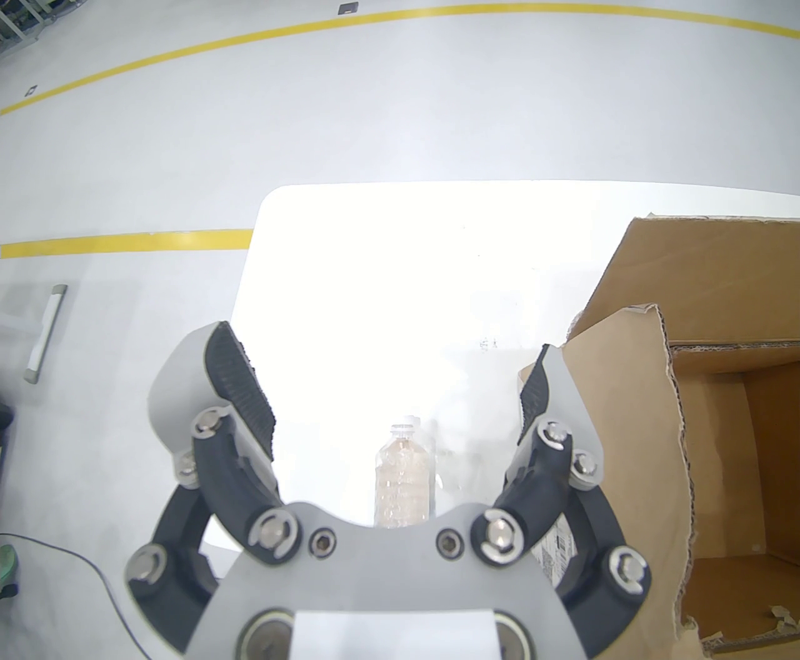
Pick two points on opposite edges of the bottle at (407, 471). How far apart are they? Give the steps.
Physical span ≈ 6.8 cm
Opposite edges: (375, 471), (430, 472)
Span in pixels = sqrt((430 - 375)^2 + (472 - 471)^2) = 55 px
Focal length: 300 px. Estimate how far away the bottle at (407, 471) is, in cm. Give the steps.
Distance = focal length * physical span / span in pixels = 300 * 6.8 / 55 = 37.1 cm
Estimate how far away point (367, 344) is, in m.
0.445
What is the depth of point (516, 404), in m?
0.393
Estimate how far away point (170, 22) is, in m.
1.862
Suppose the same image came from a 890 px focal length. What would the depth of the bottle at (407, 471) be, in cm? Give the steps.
Distance = focal length * physical span / span in pixels = 890 * 6.8 / 55 = 110.0 cm
